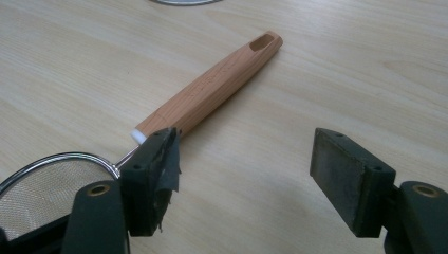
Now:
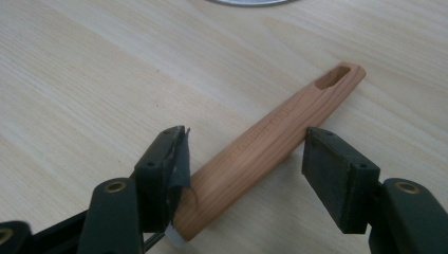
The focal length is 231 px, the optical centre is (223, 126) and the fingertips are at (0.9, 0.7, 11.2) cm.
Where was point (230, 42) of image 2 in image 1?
[181, 28]
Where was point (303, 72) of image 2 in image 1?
[236, 40]
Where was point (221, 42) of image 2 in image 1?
[175, 29]
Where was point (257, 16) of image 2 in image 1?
[200, 10]
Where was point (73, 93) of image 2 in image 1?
[66, 72]
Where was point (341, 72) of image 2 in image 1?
[268, 39]
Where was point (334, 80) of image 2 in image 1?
[263, 45]
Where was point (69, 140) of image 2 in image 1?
[62, 102]
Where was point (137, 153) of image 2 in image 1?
[113, 104]
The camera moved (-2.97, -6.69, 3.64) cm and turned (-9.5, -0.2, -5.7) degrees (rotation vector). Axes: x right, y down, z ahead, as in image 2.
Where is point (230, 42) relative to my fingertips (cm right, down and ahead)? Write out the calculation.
In image 1: (181, 28)
Lens distortion: small
With the camera's turn undone = (181, 28) rotated by (9.5, 0.2, 5.7) degrees = (191, -25)
Parallax in y = -25 - 42 = -67 px
Pixels from centre = -25 - 126 = -151 px
Depth = (focal length * move down - pixels from centre * move ahead) / parallax = (231 * (-6.69) - (-151) * 3.64) / (-67) = (-1545.39 - (-549.64)) / (-67) = -995.75 / (-67) = 14.9 cm
Right of the camera = (x - centre x) * depth / focal length = (230 - 223) * 14.9 / 231 = 0.5 cm
Down from the camera = (y - centre y) * depth / focal length = (42 - 126) * 14.9 / 231 = -5.4 cm
From the fingertips = (right, down, depth) - fingertips = (0.5, -5.4, 14.9) - (0.9, 0.7, 11.2) = (-0.4, -6.1, 3.7) cm
Would the fingertips close on that exact spot? no
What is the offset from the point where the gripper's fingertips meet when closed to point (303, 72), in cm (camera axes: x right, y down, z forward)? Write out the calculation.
In image 1: (236, 40)
Lens distortion: small
With the camera's turn undone = (236, 40) rotated by (9.5, 0.2, 5.7) degrees = (249, -5)
Parallax in y = -5 - 72 = -77 px
Pixels from centre = -5 - 126 = -131 px
Depth = (focal length * move down - pixels from centre * move ahead) / parallax = (231 * (-6.69) - (-131) * 3.64) / (-77) = (-1545.39 - (-476.84)) / (-77) = -1068.55 / (-77) = 13.9 cm
Right of the camera = (x - centre x) * depth / focal length = (303 - 223) * 13.9 / 231 = 4.8 cm
Down from the camera = (y - centre y) * depth / focal length = (72 - 126) * 13.9 / 231 = -3.2 cm
From the fingertips = (right, down, depth) - fingertips = (4.8, -3.2, 13.9) - (0.9, 0.7, 11.2) = (3.9, -3.9, 2.7) cm
Would the fingertips close on that exact spot? no
